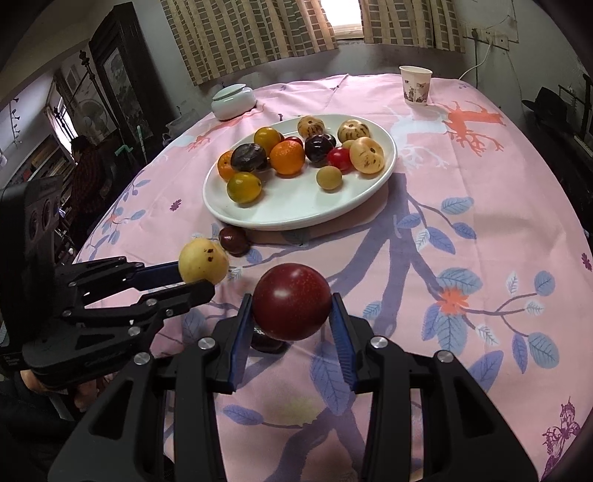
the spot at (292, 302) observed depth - 4 inches
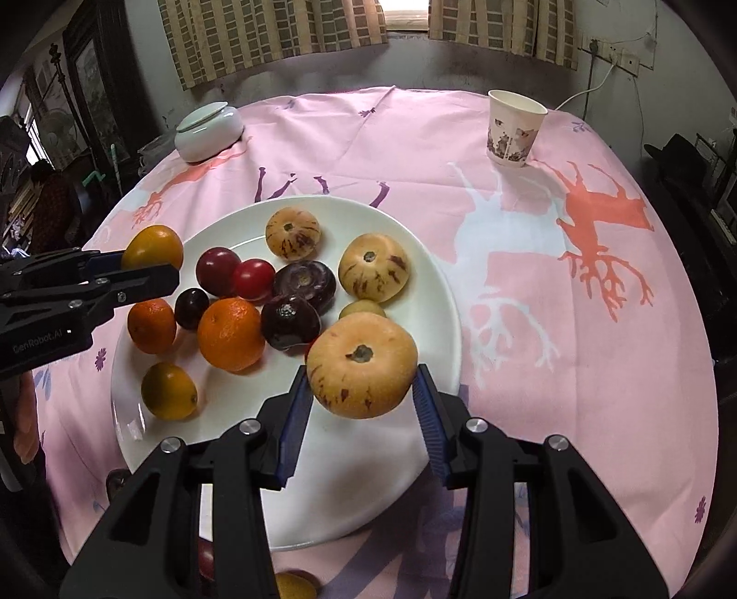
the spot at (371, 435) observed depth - 6 inches
